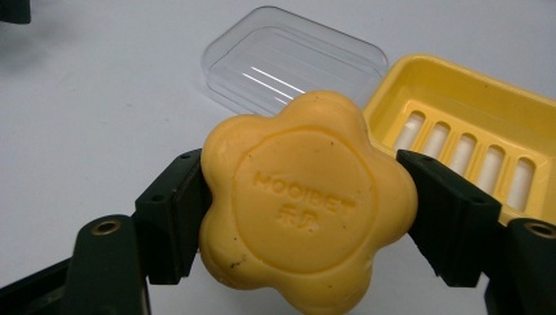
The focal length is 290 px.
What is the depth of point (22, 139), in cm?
20.5
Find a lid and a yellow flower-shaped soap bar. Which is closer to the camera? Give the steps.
Lid: at (281, 57), depth: about 24.6 cm
Yellow flower-shaped soap bar: at (315, 194), depth: about 6.9 cm
Comparison: 6.9 < 24.6
Closer: yellow flower-shaped soap bar
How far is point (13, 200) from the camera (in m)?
0.180
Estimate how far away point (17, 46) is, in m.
0.260
